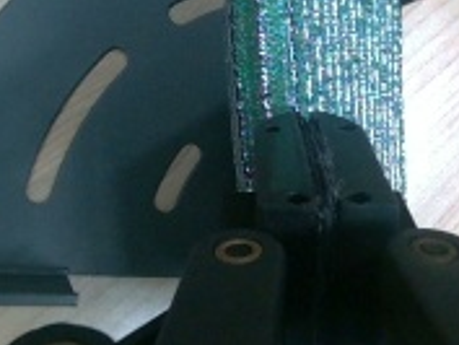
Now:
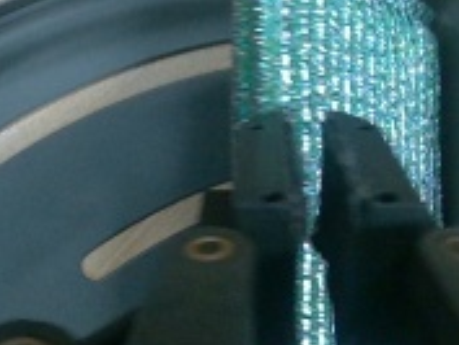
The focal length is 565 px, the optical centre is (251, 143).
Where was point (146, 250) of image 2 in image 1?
out of view
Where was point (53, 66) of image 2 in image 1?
out of view
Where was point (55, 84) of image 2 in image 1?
out of view
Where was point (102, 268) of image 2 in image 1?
out of view
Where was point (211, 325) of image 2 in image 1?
on the gripper
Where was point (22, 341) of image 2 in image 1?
on the gripper
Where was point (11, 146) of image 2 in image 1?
out of view
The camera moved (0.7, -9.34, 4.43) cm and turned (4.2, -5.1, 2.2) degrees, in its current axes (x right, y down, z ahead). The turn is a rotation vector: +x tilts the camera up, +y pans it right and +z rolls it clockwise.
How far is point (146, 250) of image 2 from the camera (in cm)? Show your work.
In image 1: out of view, so can't triangulate
Depth by eye ≈ 15.6 cm
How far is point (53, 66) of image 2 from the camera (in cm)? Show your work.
In image 1: out of view, so can't triangulate
Depth by eye ≈ 15.3 cm
